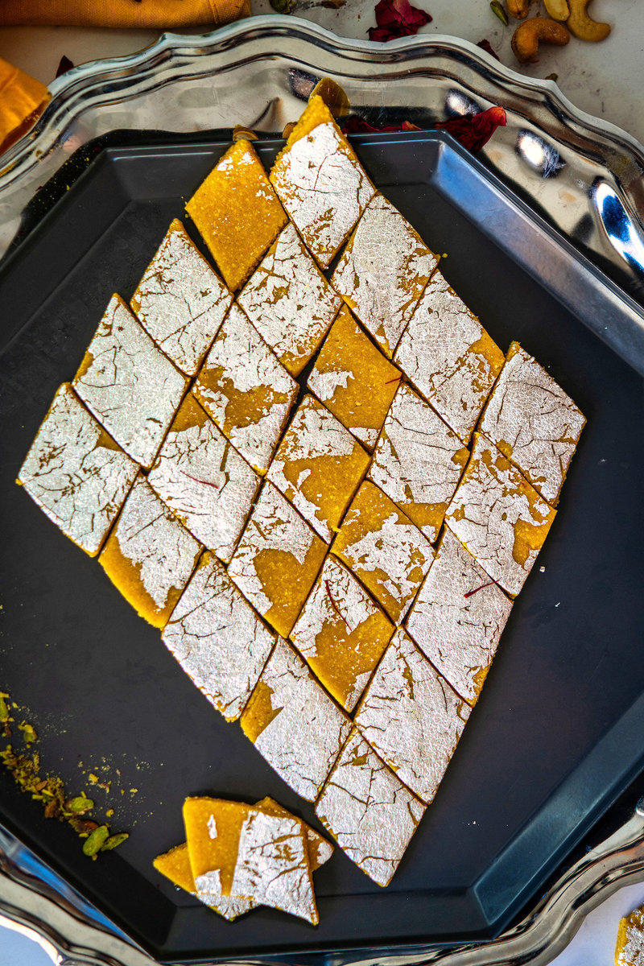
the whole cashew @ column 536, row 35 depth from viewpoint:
257 mm
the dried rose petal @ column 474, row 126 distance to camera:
252 mm
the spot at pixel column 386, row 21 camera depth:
256 mm
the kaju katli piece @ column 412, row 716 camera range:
252 mm
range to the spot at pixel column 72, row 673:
252 mm
